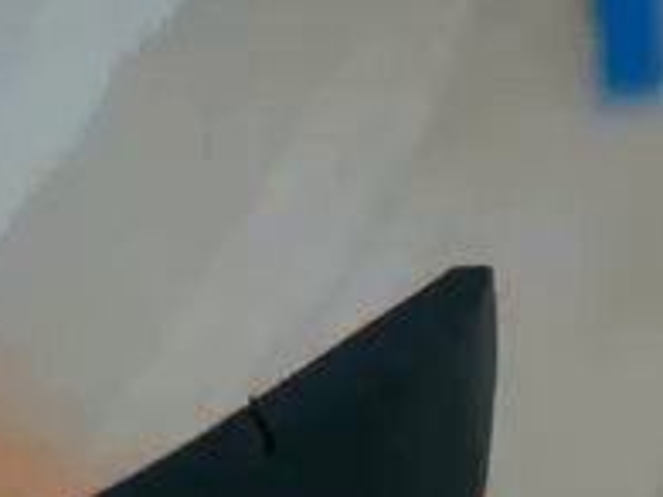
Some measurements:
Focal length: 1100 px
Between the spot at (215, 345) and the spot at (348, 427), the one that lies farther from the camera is the spot at (215, 345).
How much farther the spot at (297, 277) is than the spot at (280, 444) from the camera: 0.240 meters.
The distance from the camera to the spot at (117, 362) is 0.307 meters.
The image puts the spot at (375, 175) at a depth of 0.322 meters.
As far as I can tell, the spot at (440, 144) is 0.325 meters from the camera.
